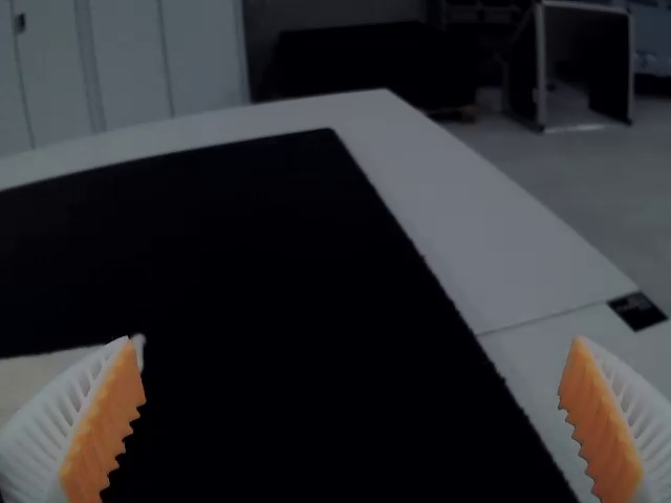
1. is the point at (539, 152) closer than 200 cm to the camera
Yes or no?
No.
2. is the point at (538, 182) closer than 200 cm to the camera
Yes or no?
No.
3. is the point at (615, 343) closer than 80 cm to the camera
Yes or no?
Yes.
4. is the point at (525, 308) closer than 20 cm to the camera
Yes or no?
No.
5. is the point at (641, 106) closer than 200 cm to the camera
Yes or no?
No.
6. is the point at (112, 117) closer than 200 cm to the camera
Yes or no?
No.
